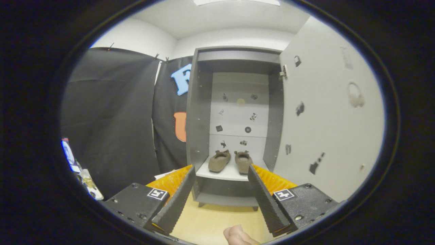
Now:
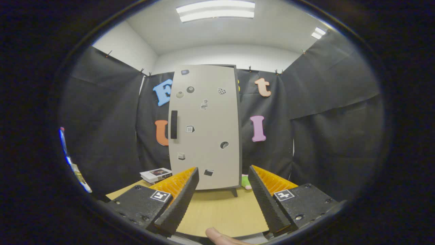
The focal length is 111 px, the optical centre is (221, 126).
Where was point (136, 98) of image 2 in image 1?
[151, 87]
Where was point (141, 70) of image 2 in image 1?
[156, 56]
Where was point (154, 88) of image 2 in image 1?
[172, 75]
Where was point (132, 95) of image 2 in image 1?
[147, 85]
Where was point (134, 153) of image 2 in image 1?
[150, 149]
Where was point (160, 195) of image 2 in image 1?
on the gripper
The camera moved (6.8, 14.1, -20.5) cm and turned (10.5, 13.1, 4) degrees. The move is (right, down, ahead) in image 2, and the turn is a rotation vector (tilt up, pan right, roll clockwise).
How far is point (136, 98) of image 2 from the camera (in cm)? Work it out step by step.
Same point in image 1: (151, 87)
Lens distortion: too large to triangulate
Depth by eye: about 100.9 cm
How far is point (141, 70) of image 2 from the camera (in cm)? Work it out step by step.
Same point in image 1: (156, 56)
Lens distortion: too large to triangulate
Depth by eye: about 101.3 cm
